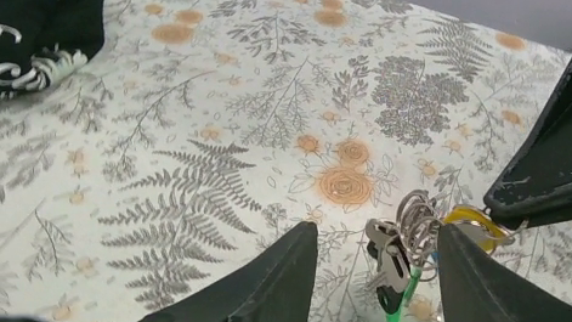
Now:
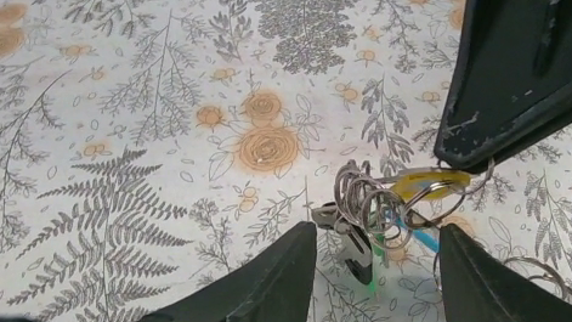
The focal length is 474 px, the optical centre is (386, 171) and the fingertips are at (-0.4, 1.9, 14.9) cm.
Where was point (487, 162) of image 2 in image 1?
[522, 219]
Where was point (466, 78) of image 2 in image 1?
[530, 152]
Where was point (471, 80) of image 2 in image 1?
[533, 155]
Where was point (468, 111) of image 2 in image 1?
[522, 174]
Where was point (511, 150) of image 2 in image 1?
[546, 215]
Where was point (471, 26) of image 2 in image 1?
[547, 117]
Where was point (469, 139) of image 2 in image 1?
[515, 193]
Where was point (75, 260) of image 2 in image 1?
[160, 209]
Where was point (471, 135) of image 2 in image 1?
[518, 191]
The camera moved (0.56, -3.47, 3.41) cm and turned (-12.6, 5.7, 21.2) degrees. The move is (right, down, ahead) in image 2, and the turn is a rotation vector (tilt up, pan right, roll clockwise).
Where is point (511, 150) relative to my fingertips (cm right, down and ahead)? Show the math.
Same point in image 1: (546, 215)
Lens distortion: small
Corrected for the turn = (546, 215) rotated by (12.6, -5.7, -21.2) degrees = (484, 61)
Shift in y = 61 - 150 = -89 px
Pixels from centre = 61 - 171 = -110 px
Depth = (focal length * move down - pixels from centre * move ahead) / shift = (474 * (-3.47) - (-110) * 3.41) / (-89) = (-1644.78 - (-375.1)) / (-89) = -1269.68 / (-89) = 14.3 cm
Right of the camera = (x - centre x) * depth / focal length = (511 - 386) * 14.3 / 474 = 3.8 cm
Down from the camera = (y - centre y) * depth / focal length = (150 - 171) * 14.3 / 474 = -0.6 cm
Offset = (right, down, depth) - fingertips = (3.8, -0.6, 14.3) - (-0.4, 1.9, 14.9) = (4.2, -2.5, -0.6) cm
Between the fingers? no
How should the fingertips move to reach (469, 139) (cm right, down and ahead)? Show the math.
Same point in image 1: (515, 193)
Lens distortion: small
Corrected for the turn = (515, 193) rotated by (12.6, -5.7, -21.2) degrees = (449, 51)
Shift in y = 51 - 139 = -88 px
Pixels from centre = 51 - 171 = -120 px
Depth = (focal length * move down - pixels from centre * move ahead) / shift = (474 * (-3.47) - (-120) * 3.41) / (-88) = (-1644.78 - (-409.2)) / (-88) = -1235.58 / (-88) = 14.0 cm
Right of the camera = (x - centre x) * depth / focal length = (469 - 386) * 14.0 / 474 = 2.5 cm
Down from the camera = (y - centre y) * depth / focal length = (139 - 171) * 14.0 / 474 = -0.9 cm
Offset = (right, down, depth) - fingertips = (2.5, -0.9, 14.0) - (-0.4, 1.9, 14.9) = (2.9, -2.8, -0.9) cm
Between the fingers? no
